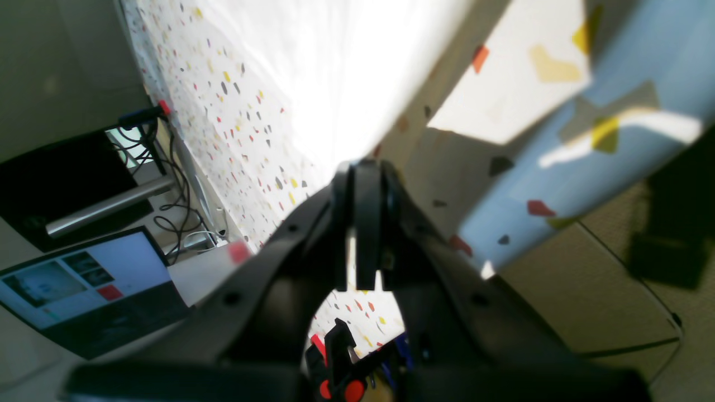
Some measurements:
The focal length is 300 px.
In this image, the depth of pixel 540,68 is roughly 82 millimeters.
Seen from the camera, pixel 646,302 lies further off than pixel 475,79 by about 612 millimeters.
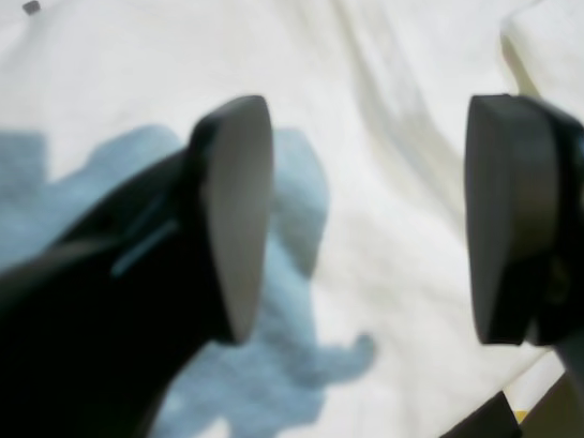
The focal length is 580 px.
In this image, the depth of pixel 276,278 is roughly 196 millimeters.
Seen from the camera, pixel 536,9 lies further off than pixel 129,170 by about 45 millimeters.
